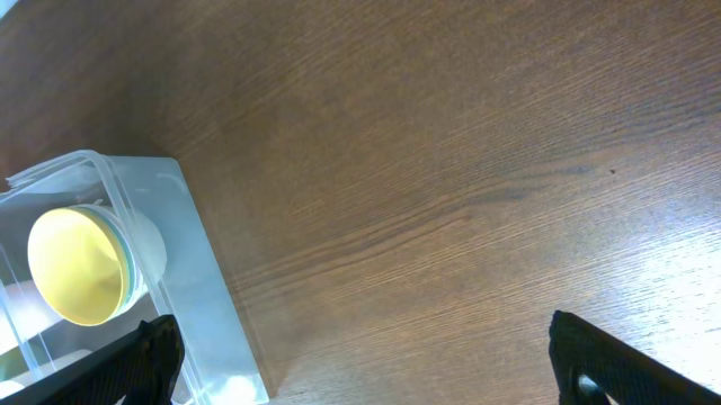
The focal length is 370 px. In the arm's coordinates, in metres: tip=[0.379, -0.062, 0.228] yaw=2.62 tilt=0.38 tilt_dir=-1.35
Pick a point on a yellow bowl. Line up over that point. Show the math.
Yellow bowl: pixel (76, 254)
Going straight down, the gripper lands at: (430, 202)
Gap right in the image: about -0.335 m
Gap up in the image: about -0.058 m
Image right, in the arm's axes = (cos(yaw), sin(yaw)) = (cos(2.62), sin(2.62)) = (-0.867, 0.498)
Image up, in the arm's axes = (-sin(yaw), cos(yaw)) = (-0.498, -0.867)
Move = gap right * image right + gap up * image up = -0.335 * (-0.867, 0.498) + (-0.058) * (-0.498, -0.867) = (0.319, -0.117) m
Goal = tip + move = (0.379, -0.062) + (0.319, -0.117) = (0.698, -0.179) m
Length of the move = sqrt(0.319^2 + (-0.117)^2) = 0.340 m
Already lined up (within 0.02 m)? 0.340 >= 0.02, so no
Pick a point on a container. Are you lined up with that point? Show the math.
Container: pixel (131, 189)
Going straight down, the gripper lands at: (430, 202)
Gap right in the image: about -0.244 m
Gap up in the image: about 0.012 m
Image right, in the arm's axes = (cos(yaw), sin(yaw)) = (cos(2.62), sin(2.62)) = (-0.867, 0.498)
Image up, in the arm's axes = (-sin(yaw), cos(yaw)) = (-0.498, -0.867)
Move = gap right * image right + gap up * image up = -0.244 * (-0.867, 0.498) + 0.012 * (-0.498, -0.867) = (0.206, -0.132) m
Goal = tip + move = (0.379, -0.062) + (0.206, -0.132) = (0.585, -0.194) m
Length of the move = sqrt(0.206^2 + (-0.132)^2) = 0.245 m
Lined up (within 0.02 m)? 0.245 >= 0.02, so no
